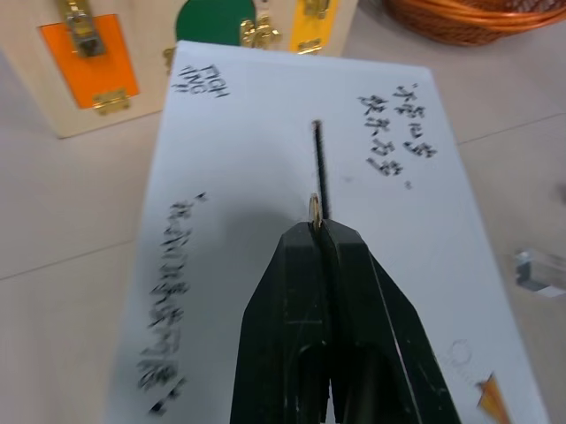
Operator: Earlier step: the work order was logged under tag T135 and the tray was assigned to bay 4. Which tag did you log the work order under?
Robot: T135
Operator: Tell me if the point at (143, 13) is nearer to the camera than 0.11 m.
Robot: No
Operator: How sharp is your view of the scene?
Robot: The picture is somewhat soft and blurry, especially around the handwriting and the edges of the view.
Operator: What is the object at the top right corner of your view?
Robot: An orange-brown woven basket
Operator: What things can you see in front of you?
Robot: I can see a white sheet with black handwriting, a wooden board with colored panels and brass latches, a woven basket, and my dark gripper jaws.
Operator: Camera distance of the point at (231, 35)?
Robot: Approximately 0.297 m
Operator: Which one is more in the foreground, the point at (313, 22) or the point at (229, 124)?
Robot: The point at (229, 124)
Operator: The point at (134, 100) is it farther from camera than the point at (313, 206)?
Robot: Yes
